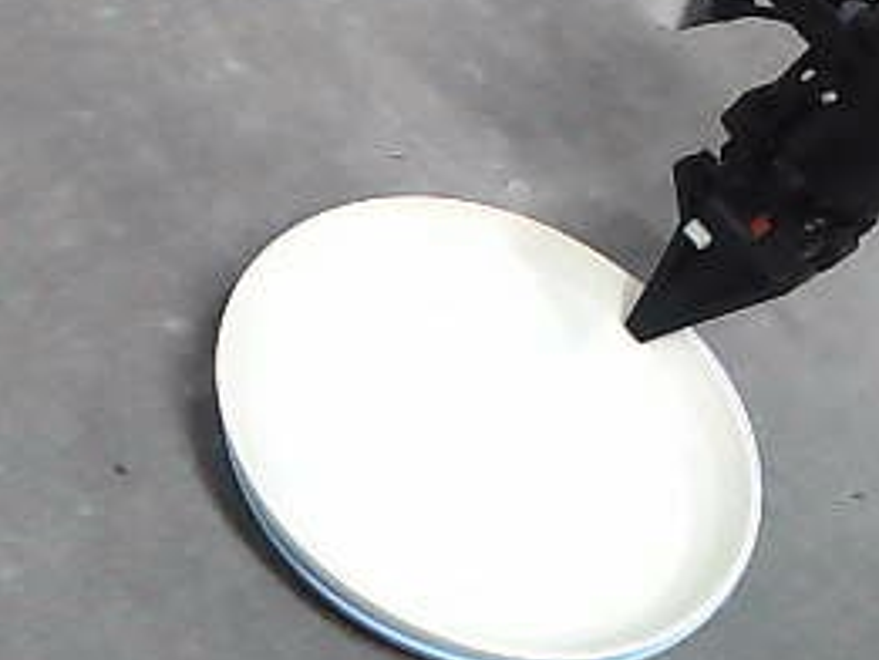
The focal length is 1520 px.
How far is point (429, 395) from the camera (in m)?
0.562
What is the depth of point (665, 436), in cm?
57.6
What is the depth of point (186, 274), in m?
0.580
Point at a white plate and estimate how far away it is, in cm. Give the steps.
Location: (520, 489)
Edge pixels: (267, 246), (691, 631)
Apparent size = √((691 - 267)² + (631 - 246)²) = 573 px
Actual size ≈ 20.5 cm
Depth = focal length × actual size / apparent size = 1520 × 20.5 / 573 = 54.4 cm
